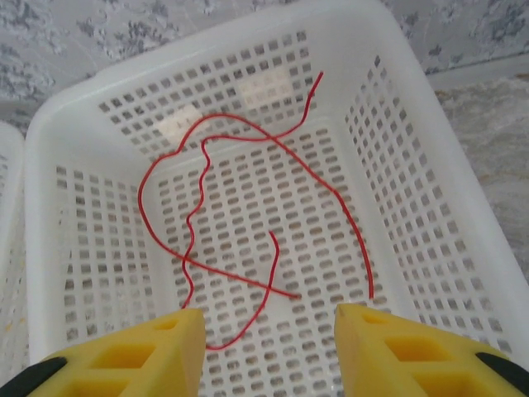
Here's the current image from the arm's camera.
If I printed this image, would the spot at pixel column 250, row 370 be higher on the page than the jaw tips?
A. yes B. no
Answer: B. no
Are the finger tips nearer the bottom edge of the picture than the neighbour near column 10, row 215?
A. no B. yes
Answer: B. yes
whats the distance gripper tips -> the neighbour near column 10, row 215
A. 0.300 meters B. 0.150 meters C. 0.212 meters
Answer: C. 0.212 meters
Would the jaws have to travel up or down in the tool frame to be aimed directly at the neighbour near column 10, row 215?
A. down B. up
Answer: A. down
